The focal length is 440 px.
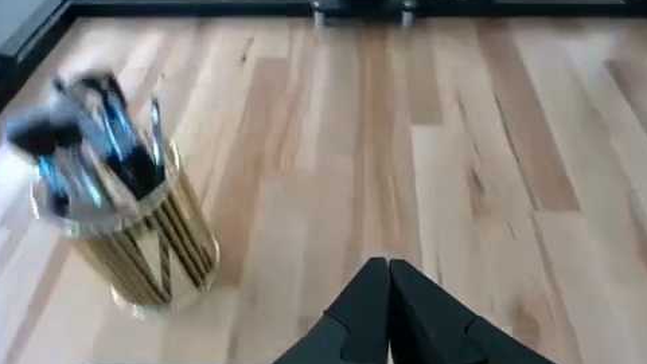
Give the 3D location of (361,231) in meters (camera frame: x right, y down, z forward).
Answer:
(0.030, 0.039, 0.335)

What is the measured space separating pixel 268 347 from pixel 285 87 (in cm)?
27.7

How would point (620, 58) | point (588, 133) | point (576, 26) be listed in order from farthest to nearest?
point (576, 26) > point (620, 58) > point (588, 133)

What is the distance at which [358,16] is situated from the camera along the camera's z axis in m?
0.537

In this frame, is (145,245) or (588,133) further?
(588,133)

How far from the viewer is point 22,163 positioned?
1.366 feet

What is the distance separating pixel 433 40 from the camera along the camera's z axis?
50.4cm

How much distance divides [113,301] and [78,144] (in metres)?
0.122

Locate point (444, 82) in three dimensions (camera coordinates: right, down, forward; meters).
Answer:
(0.126, -0.103, 0.451)

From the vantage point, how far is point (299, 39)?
52.7 centimetres

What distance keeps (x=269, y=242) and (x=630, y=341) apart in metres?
0.256

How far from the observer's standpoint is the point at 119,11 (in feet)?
1.921

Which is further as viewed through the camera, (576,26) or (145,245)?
(576,26)

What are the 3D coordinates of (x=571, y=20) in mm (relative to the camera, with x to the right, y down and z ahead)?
(299, -195, 513)

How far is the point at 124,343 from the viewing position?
0.954 feet

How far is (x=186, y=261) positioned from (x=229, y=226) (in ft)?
0.226

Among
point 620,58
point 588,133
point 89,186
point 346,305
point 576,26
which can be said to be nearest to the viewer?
point 346,305

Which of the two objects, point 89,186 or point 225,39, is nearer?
point 89,186

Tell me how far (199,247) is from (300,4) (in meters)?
0.369

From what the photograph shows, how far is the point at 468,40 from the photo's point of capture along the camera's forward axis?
1.635ft

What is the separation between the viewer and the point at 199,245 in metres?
0.296

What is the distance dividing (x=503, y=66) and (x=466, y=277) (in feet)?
0.878

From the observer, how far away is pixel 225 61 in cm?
50.7
